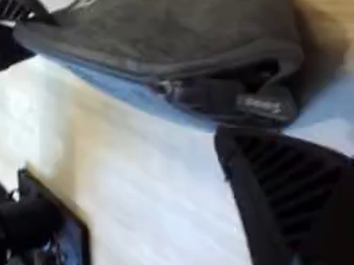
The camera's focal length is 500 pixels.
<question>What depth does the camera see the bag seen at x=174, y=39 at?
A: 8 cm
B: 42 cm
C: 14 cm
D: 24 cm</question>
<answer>D</answer>
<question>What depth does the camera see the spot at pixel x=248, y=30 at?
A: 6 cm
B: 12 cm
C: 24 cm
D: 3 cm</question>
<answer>C</answer>
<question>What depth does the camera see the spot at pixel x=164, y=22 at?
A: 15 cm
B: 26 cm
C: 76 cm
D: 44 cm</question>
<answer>B</answer>
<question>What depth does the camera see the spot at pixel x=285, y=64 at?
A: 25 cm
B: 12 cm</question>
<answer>A</answer>
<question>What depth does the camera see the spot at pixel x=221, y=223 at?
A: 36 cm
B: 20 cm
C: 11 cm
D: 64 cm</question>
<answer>A</answer>
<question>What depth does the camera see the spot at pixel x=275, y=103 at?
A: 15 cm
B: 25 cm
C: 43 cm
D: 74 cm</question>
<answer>B</answer>
